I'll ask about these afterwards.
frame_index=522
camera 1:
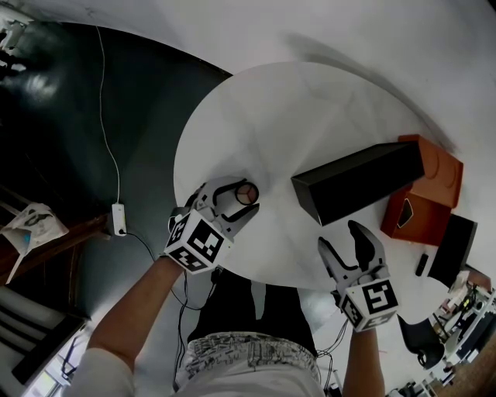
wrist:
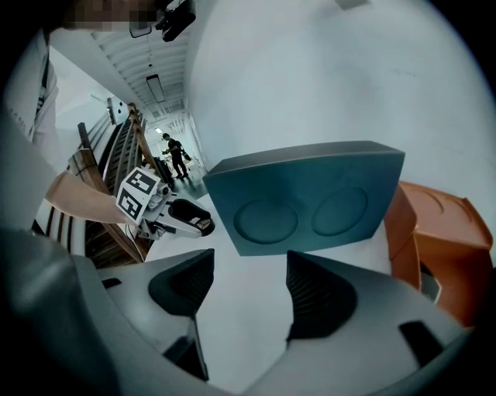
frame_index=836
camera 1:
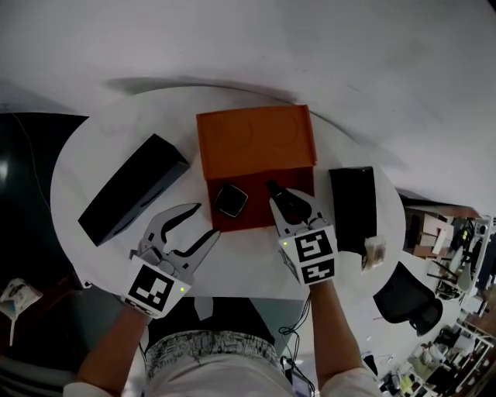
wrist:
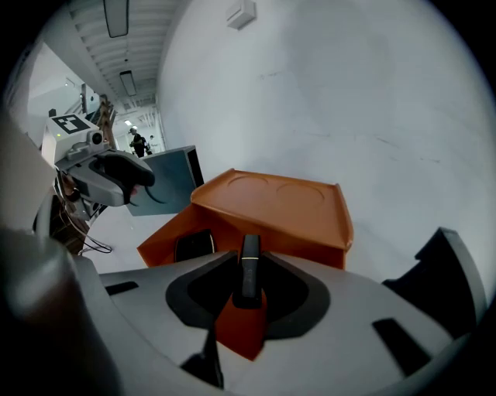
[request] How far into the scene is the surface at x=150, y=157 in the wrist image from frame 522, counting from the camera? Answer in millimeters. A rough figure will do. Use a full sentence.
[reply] The z-distance from the camera to the surface at x=150, y=157 in the wrist image from frame 522 is 2164 millimeters.
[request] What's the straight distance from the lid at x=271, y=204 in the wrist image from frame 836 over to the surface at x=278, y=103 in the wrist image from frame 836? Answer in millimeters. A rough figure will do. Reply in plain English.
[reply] Straight-line distance, the lid at x=271, y=204 in the wrist image from frame 836 to the surface at x=278, y=103 in the wrist image from frame 836: 247 millimeters.
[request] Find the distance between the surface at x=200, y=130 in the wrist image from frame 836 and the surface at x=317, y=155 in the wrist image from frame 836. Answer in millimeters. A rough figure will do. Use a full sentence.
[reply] Going straight from the surface at x=200, y=130 in the wrist image from frame 836 to the surface at x=317, y=155 in the wrist image from frame 836 covers 659 millimeters.
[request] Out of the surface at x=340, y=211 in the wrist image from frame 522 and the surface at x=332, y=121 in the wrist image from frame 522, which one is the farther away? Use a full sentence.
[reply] Between the surface at x=332, y=121 in the wrist image from frame 522 and the surface at x=340, y=211 in the wrist image from frame 522, the one that lies farther from the camera is the surface at x=332, y=121 in the wrist image from frame 522.
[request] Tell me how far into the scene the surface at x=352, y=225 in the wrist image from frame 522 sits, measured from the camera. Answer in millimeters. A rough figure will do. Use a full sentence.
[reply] The surface at x=352, y=225 in the wrist image from frame 522 lies at roughly 132 millimeters from the camera.
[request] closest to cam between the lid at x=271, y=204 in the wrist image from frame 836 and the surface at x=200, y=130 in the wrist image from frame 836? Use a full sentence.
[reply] Of the two, the lid at x=271, y=204 in the wrist image from frame 836 and the surface at x=200, y=130 in the wrist image from frame 836, the one nearest the camera is the lid at x=271, y=204 in the wrist image from frame 836.
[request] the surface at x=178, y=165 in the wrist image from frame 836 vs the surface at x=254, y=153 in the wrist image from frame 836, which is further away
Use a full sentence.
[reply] Between the surface at x=178, y=165 in the wrist image from frame 836 and the surface at x=254, y=153 in the wrist image from frame 836, the one lying at greater depth is the surface at x=254, y=153 in the wrist image from frame 836.
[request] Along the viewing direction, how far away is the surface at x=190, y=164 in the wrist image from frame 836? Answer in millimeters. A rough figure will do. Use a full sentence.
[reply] The image puts the surface at x=190, y=164 in the wrist image from frame 836 at a depth of 219 millimeters.
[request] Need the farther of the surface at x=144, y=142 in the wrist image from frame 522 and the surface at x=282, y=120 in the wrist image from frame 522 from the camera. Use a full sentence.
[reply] Given the surface at x=144, y=142 in the wrist image from frame 522 and the surface at x=282, y=120 in the wrist image from frame 522, the farther one from the lens is the surface at x=144, y=142 in the wrist image from frame 522.
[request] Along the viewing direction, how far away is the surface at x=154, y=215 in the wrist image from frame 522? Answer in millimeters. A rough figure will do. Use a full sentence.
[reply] The surface at x=154, y=215 in the wrist image from frame 522 has a depth from the camera of 191 millimeters.
